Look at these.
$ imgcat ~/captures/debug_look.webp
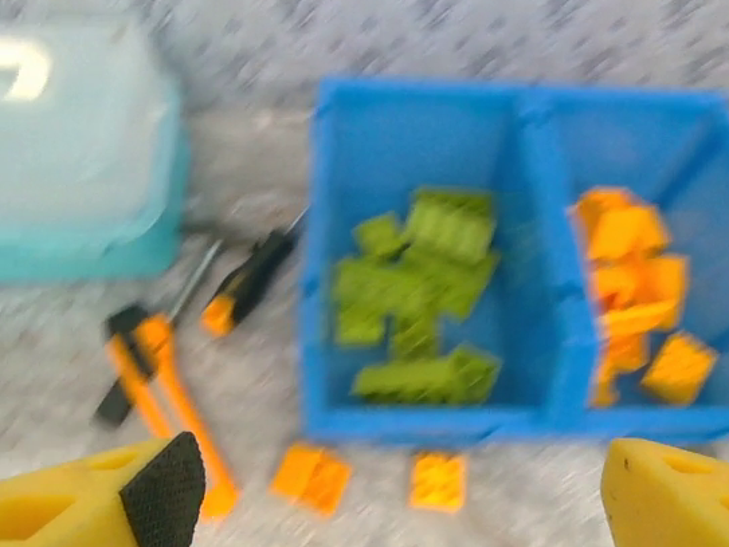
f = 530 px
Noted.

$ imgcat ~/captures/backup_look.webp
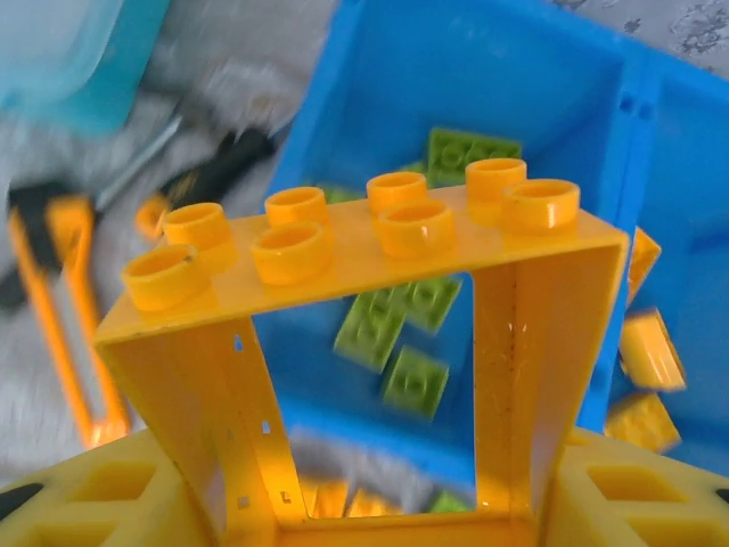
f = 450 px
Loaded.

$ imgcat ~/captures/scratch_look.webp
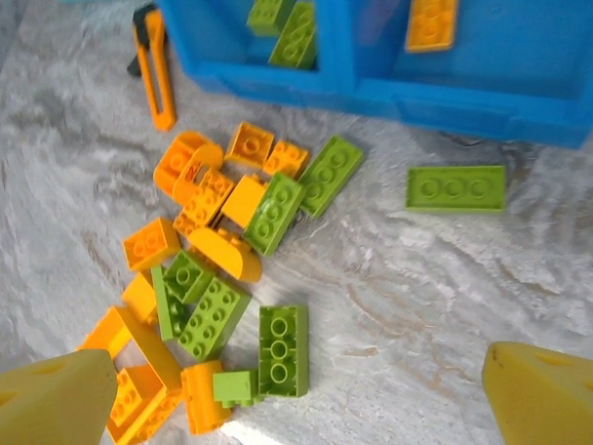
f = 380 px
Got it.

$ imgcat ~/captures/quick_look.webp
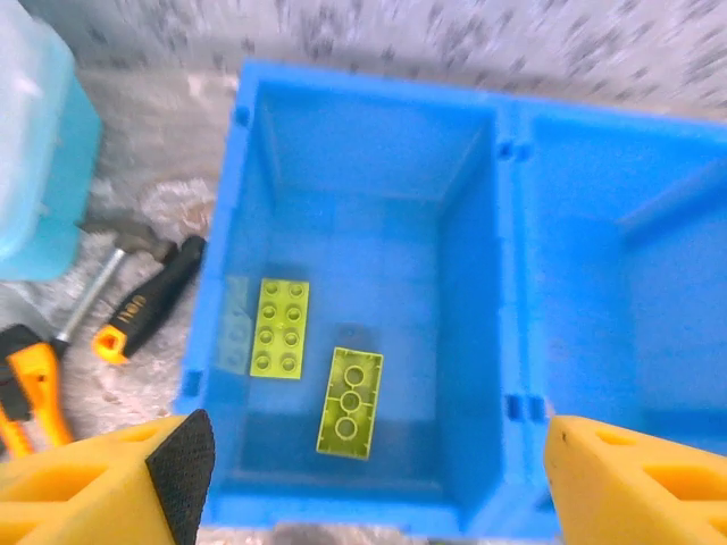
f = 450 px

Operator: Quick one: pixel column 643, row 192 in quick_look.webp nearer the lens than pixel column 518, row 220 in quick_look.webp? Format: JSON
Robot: {"answer": false}
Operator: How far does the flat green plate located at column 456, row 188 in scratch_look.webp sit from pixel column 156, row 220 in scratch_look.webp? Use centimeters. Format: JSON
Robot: {"answer_cm": 25.7}
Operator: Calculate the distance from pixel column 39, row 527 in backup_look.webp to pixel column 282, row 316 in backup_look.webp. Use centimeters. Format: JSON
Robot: {"answer_cm": 22.3}
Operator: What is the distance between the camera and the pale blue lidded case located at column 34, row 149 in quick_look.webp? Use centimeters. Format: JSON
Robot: {"answer_cm": 24.8}
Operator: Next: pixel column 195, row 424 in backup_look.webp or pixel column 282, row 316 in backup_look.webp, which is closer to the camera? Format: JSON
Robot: {"answer": "pixel column 195, row 424 in backup_look.webp"}
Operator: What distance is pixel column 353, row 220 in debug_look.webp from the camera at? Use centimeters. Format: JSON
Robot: {"answer_cm": 44.2}
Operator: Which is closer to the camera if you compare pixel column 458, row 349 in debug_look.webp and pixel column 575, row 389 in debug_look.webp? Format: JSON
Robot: {"answer": "pixel column 575, row 389 in debug_look.webp"}
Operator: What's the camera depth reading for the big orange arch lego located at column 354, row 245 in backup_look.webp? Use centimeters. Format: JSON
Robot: {"answer_cm": 6.2}
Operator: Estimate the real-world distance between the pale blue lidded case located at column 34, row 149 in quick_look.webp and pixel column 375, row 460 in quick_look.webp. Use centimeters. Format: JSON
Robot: {"answer_cm": 27.4}
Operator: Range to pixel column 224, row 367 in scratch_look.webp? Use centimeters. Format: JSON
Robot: {"answer_cm": 31.6}
